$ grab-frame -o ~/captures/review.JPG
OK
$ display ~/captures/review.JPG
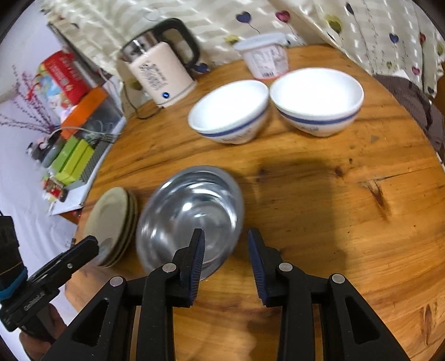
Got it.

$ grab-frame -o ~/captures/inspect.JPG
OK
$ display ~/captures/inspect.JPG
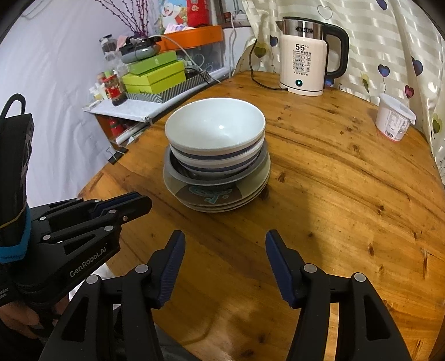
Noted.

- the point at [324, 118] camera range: 34.7 cm
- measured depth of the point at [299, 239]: 19.1 cm
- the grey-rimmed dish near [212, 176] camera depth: 18.4 cm
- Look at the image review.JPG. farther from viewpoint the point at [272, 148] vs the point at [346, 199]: The point at [272, 148]
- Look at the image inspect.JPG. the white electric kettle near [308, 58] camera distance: 34.8 cm
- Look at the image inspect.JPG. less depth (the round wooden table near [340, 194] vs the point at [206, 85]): The round wooden table near [340, 194]
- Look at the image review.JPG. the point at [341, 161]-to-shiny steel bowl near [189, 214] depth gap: 4.2 cm
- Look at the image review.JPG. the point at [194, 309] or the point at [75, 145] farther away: The point at [75, 145]
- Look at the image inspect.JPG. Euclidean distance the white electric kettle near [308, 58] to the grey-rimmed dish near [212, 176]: 43.2 cm
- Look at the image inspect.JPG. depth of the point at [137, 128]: 90.5 cm
